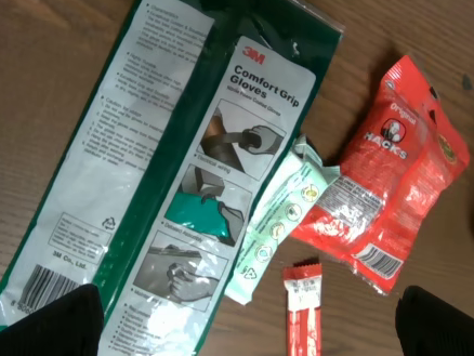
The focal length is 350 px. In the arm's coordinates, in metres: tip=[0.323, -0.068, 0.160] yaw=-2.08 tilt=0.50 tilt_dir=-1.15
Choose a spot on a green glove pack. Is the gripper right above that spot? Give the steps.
Green glove pack: at (207, 88)
Spot straight below the gripper: (178, 219)
Error right in the picture ≈ 0.019 m
Error up in the picture ≈ 0.086 m
Picture right, in the arm's axes = (cos(yaw), sin(yaw)) = (cos(-2.08), sin(-2.08)) = (-0.487, -0.873)
Picture up, in the arm's axes = (-sin(yaw), cos(yaw)) = (0.873, -0.487)
Move = error right × picture right + error up × picture up = 0.019 × (-0.487, -0.873) + 0.086 × (0.873, -0.487) = (0.066, -0.058) m
New position = tip + move = (0.323, -0.068) + (0.066, -0.058) = (0.389, -0.126) m
Length of the move = √(0.066² + (-0.058)²) = 0.088 m
Lined up (within 0.02 m)? 0.088 ≥ 0.02, so no
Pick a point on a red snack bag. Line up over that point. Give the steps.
Red snack bag: at (407, 157)
Spot straight below the gripper: (178, 219)
Error right in the picture ≈ 0.167 m
Error up in the picture ≈ 0.043 m
Picture right, in the arm's axes = (cos(yaw), sin(yaw)) = (cos(-2.08), sin(-2.08)) = (-0.487, -0.873)
Picture up, in the arm's axes = (-sin(yaw), cos(yaw)) = (0.873, -0.487)
Move = error right × picture right + error up × picture up = 0.167 × (-0.487, -0.873) + 0.043 × (0.873, -0.487) = (-0.044, -0.167) m
New position = tip + move = (0.323, -0.068) + (-0.044, -0.167) = (0.279, -0.235) m
Length of the move = √((-0.044)² + (-0.167)²) = 0.173 m
Lined up to begin with (within 0.02 m)? 0.173 ≥ 0.02, so no
